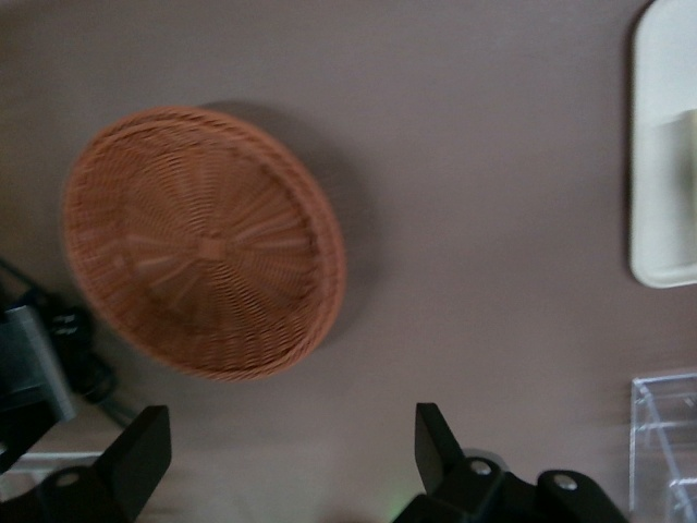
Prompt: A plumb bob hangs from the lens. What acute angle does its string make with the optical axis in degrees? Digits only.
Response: 24

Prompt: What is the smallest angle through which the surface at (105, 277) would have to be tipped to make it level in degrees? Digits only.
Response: 59

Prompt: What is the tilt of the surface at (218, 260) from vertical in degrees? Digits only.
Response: 89

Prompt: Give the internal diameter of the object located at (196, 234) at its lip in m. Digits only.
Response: 0.272

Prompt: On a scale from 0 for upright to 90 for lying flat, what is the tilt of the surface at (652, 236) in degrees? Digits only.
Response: 88

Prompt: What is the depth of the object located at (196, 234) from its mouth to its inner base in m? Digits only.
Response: 0.043

